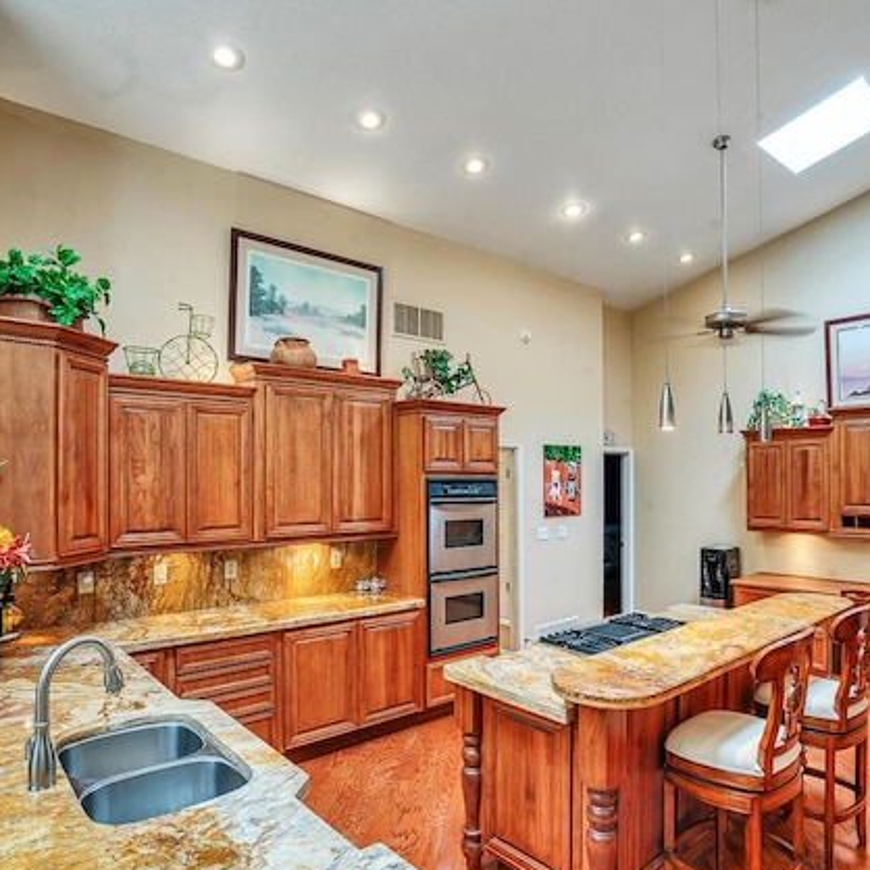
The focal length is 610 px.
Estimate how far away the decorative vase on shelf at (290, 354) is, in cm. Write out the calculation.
Opposite edges: (270, 353), (317, 358)
Actual size ~ 30.8 cm
Size in pixels = sqrt((317 - 270)**2 + (358 - 353)**2) = 47 px
Depth = focal length * actual size / size in pixels = 610 * 30.8 / 47 = 399.7 cm
